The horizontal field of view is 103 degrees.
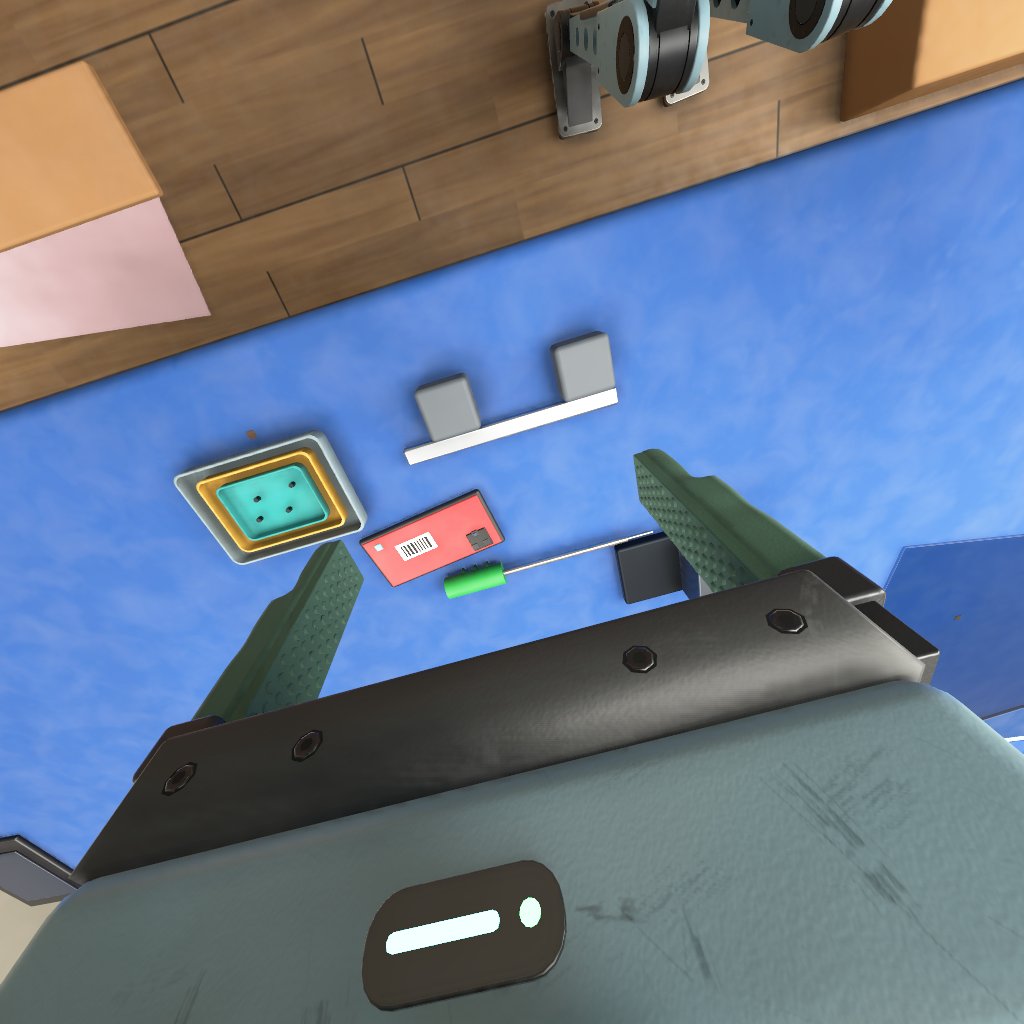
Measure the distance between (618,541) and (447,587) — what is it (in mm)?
206

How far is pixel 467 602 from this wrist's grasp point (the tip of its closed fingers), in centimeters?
38.0

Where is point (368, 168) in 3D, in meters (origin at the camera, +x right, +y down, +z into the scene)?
(-0.310, -0.743, 0.872)

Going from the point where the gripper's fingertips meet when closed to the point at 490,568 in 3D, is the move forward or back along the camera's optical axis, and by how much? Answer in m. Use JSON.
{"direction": "forward", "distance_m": 0.320}

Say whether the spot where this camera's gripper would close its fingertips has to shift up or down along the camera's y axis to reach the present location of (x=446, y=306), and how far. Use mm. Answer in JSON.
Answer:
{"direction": "up", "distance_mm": 183}

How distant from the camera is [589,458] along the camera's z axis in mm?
433

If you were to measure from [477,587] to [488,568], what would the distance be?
25 millimetres

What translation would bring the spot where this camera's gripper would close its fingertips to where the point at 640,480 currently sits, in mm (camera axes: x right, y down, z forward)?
(53, -14, -9)

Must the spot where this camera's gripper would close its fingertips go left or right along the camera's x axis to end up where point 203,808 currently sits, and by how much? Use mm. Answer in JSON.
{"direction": "left", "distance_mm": 35}

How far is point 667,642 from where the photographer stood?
0.058 meters

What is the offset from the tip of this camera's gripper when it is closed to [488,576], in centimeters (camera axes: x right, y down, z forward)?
(-2.0, 7.2, 31.5)

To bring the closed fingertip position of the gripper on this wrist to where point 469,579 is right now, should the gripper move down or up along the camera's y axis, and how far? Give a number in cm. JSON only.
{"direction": "down", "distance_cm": 7.6}

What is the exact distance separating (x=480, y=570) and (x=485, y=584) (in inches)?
0.68

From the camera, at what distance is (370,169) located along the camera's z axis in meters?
0.873

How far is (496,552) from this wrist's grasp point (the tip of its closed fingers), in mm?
331

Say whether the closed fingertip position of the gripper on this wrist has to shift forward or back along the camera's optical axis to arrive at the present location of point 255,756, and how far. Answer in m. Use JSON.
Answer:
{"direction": "back", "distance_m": 0.092}

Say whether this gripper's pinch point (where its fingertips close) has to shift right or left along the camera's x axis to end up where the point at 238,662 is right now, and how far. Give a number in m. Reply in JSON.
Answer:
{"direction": "left", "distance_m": 0.062}

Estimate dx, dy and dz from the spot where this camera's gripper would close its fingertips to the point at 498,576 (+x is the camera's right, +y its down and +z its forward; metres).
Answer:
(-0.008, 0.072, 0.314)

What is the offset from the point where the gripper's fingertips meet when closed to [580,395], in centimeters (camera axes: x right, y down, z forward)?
(7.1, -11.0, 21.9)

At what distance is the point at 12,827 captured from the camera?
65.5 centimetres
